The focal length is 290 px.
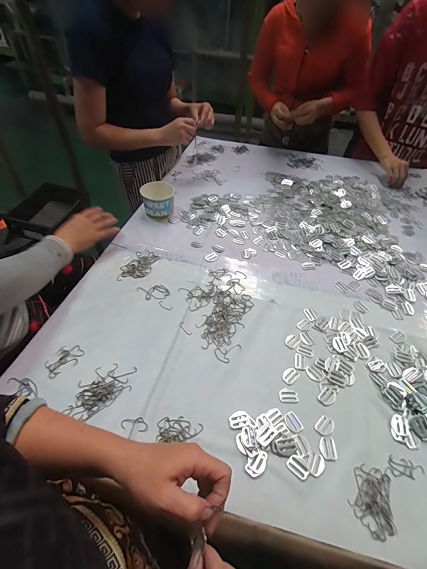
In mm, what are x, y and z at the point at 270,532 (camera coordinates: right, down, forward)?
(74, 324, 382)

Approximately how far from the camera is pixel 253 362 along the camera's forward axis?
0.545 metres

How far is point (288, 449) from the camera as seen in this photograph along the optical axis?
44.6cm

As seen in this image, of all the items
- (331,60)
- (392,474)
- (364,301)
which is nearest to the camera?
(392,474)

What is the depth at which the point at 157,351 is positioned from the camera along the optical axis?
1.823ft

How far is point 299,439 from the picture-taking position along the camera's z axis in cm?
45.7

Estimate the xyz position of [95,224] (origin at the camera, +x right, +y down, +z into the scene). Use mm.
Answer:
(-282, -143, 707)

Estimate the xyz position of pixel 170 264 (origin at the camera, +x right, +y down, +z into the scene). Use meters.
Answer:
(-0.105, -0.050, 0.726)

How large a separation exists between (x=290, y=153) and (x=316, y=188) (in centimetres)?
30.9

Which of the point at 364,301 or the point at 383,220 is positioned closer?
the point at 364,301

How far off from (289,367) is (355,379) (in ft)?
0.389

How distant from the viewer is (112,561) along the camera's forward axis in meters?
0.340

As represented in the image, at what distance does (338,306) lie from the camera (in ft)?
2.111

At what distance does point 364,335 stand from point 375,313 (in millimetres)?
80

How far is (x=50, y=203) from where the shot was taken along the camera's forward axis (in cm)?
154.3

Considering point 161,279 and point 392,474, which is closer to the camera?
point 392,474

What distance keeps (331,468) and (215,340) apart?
0.277 meters

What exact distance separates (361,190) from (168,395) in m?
0.940

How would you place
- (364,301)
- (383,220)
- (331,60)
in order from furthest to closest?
1. (331,60)
2. (383,220)
3. (364,301)

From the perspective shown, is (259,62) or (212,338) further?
(259,62)

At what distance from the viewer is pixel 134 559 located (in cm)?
36.9

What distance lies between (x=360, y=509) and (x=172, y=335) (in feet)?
1.304

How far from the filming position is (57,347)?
21.84 inches
